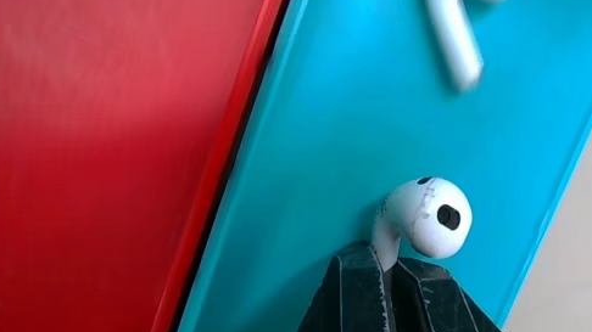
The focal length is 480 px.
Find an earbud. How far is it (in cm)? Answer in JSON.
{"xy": [425, 213], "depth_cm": 8.3}
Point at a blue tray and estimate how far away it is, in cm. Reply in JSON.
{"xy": [358, 116], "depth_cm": 9.7}
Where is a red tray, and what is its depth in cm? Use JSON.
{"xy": [111, 55], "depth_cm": 8.5}
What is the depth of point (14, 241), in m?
0.087
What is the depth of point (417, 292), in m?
0.080
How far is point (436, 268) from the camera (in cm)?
8.8
